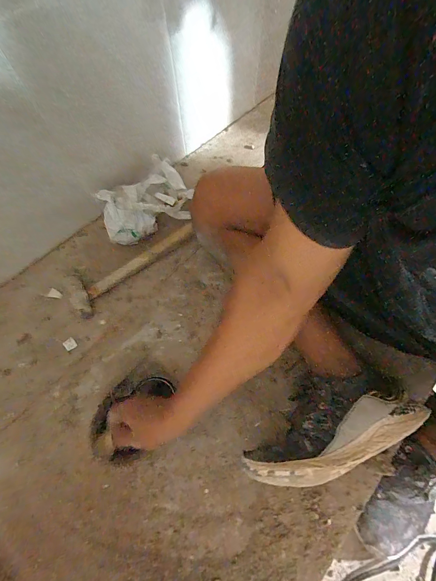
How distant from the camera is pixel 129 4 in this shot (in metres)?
0.403

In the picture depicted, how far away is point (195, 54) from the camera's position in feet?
1.850

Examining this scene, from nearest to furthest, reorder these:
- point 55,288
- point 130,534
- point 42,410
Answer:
1. point 130,534
2. point 42,410
3. point 55,288

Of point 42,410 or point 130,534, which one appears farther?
point 42,410

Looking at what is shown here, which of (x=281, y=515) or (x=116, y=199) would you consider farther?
(x=116, y=199)

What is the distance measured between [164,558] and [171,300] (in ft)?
1.303

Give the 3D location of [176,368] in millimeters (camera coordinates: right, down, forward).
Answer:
(-76, 142, 504)

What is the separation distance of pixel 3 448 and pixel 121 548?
0.247 metres

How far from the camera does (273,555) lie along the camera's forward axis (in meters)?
0.397

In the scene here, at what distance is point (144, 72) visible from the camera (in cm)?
49.7

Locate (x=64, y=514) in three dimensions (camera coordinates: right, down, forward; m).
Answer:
(-0.235, 0.342, 0.422)

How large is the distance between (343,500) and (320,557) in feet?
0.263

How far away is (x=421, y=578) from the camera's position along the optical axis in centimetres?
44.9

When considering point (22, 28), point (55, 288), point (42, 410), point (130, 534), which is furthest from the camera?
point (55, 288)

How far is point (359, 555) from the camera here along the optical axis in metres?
0.460

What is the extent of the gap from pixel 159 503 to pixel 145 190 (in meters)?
0.539

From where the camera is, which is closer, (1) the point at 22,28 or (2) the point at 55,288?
(1) the point at 22,28

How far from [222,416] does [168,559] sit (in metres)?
0.203

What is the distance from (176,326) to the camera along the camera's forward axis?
1.733ft

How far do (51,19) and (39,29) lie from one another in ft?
0.080

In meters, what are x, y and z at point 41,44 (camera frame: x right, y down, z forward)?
(-0.232, -0.323, 0.363)

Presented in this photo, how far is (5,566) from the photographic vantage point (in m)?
0.393

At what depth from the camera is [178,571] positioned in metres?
0.391
